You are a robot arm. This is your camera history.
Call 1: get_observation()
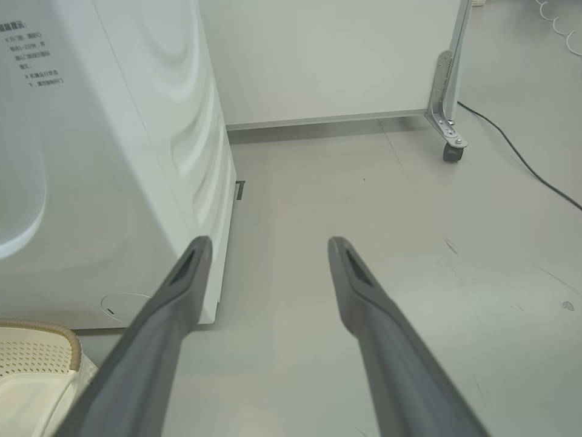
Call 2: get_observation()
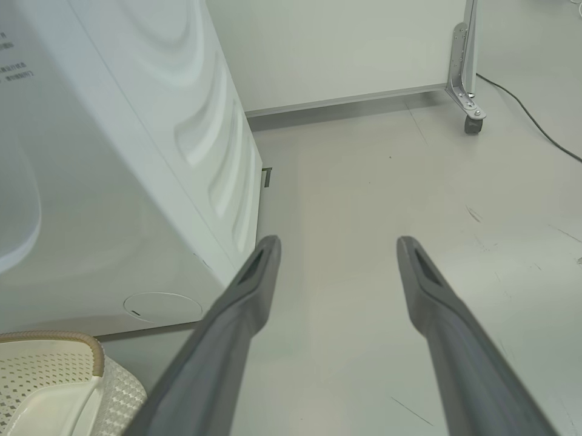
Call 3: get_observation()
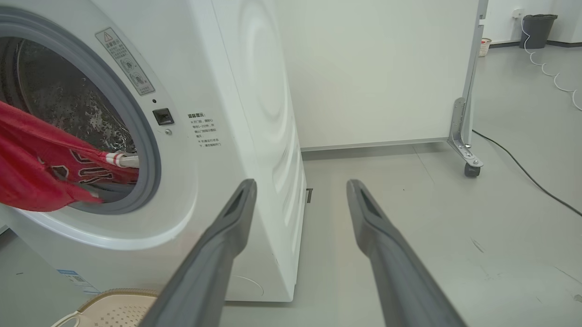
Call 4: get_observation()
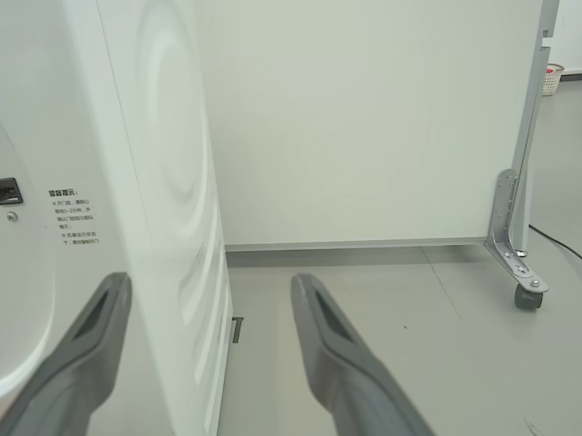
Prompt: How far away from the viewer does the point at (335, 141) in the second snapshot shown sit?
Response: Roughly 822 mm.

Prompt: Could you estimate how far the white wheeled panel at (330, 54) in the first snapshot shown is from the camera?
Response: Maybe 748 mm.

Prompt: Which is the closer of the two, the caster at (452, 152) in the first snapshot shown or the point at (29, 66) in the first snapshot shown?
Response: It's the point at (29, 66) in the first snapshot shown.

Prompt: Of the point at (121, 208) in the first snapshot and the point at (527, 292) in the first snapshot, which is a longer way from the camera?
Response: The point at (527, 292) in the first snapshot sits farther back.

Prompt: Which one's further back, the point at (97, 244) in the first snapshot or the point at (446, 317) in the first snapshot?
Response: Looks like the point at (446, 317) in the first snapshot.

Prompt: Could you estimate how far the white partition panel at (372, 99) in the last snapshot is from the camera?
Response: 828 mm.

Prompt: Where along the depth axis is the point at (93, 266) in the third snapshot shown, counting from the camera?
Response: The point at (93, 266) in the third snapshot shown sits about 486 mm away.

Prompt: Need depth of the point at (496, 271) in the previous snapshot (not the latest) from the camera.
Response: 486 mm.

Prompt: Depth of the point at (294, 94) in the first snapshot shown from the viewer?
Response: Estimated at 819 mm.

